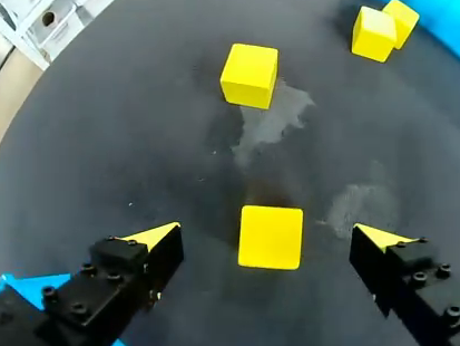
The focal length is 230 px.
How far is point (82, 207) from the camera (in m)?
0.139
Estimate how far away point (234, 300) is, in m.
0.122
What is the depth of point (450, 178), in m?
0.142
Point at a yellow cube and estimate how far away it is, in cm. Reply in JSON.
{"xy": [272, 236], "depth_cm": 10.8}
